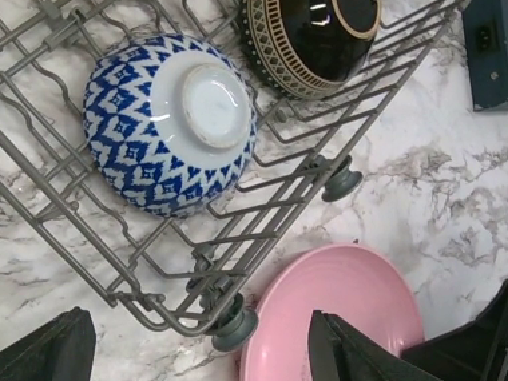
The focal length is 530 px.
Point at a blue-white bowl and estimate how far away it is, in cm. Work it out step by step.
Location: (170, 111)
Edges: (130, 44), (208, 200)
Span in the image = sqrt((208 - 130)^2 + (200 - 44)^2) = 174 px
Real span: about 10.1 cm
Depth = focal length * real span / span in the image = 530 * 10.1 / 174 = 30.8 cm
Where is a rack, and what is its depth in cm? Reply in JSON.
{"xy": [10, 26], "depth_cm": 30.3}
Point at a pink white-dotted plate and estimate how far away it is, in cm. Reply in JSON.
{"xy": [345, 280], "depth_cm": 45.0}
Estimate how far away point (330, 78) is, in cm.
38.2
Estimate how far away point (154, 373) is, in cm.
35.1
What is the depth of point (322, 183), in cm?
30.2
